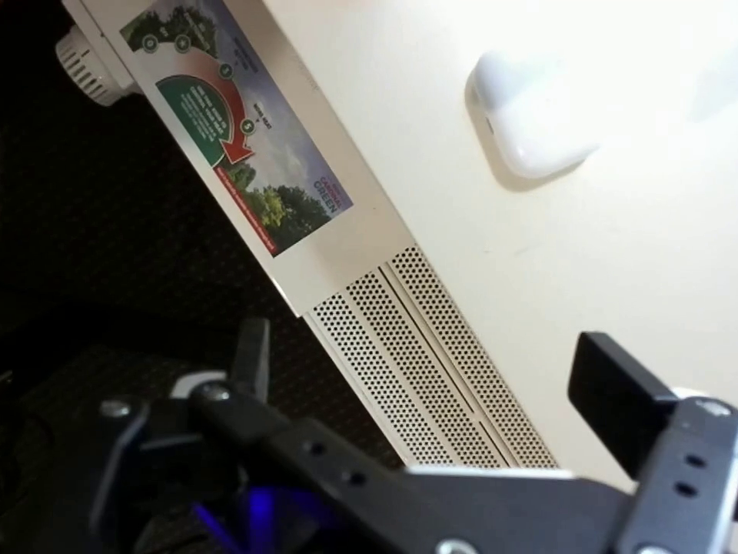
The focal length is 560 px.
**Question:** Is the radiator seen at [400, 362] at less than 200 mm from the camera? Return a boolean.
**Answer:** False

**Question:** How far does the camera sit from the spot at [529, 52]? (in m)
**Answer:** 0.252 m.

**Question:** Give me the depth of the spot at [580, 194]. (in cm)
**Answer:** 26.8 cm.

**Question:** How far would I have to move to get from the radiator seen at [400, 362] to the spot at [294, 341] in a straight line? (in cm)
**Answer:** 67.6 cm.

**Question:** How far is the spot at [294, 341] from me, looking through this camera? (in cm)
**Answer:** 112.0 cm.

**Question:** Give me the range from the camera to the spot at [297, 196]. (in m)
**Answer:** 0.431 m.

